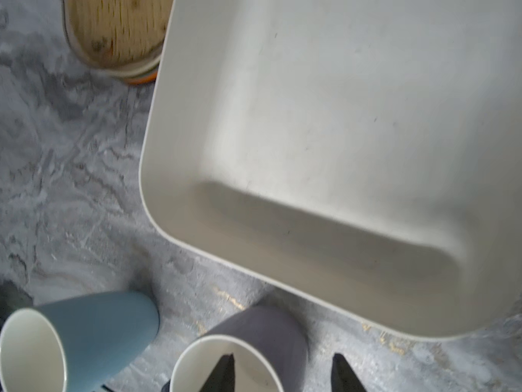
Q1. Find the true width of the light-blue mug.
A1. 0.077 meters.

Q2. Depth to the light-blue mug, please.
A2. 0.195 meters.

